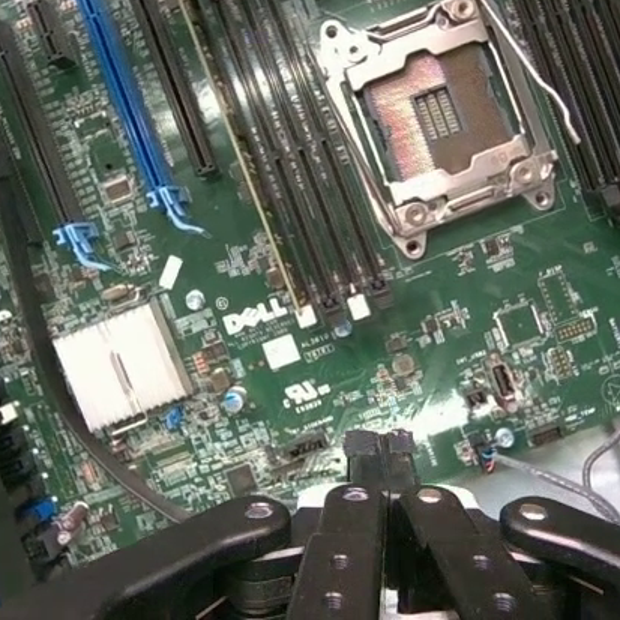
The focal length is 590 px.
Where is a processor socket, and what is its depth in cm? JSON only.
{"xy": [433, 101], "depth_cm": 24.0}
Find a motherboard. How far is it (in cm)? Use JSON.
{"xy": [296, 158], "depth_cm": 24.0}
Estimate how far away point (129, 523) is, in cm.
25.5
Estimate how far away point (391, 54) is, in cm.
23.7
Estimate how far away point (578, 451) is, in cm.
25.5
